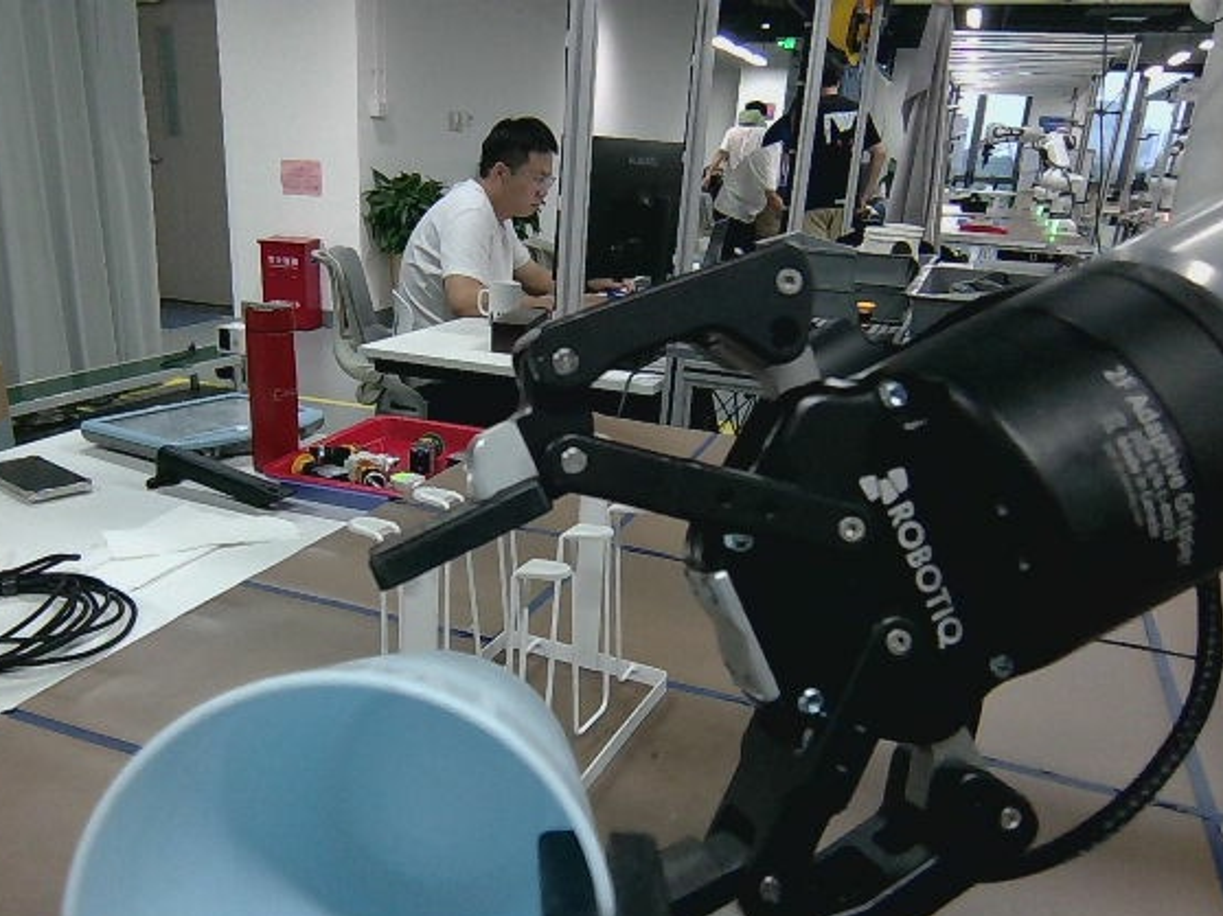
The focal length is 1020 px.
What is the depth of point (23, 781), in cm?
59.1
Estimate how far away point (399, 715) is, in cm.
21.0
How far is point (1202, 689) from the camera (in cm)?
25.9
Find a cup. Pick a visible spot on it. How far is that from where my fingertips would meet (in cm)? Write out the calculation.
Where the fingertips would meet: pixel (612, 894), depth: about 16.0 cm
Cup: pixel (332, 827), depth: about 20.6 cm
Forward = object depth - fingertip depth = 20.6 - 16.0 = 4.6 cm
Right of the fingertips: about -5.3 cm
Down from the fingertips: about 0.3 cm
Straight-line distance = sqrt(forward^2 + right^2 + down^2) = sqrt(4.6^2 + (-5.3)^2 + 0.3^2) = 7.0 cm
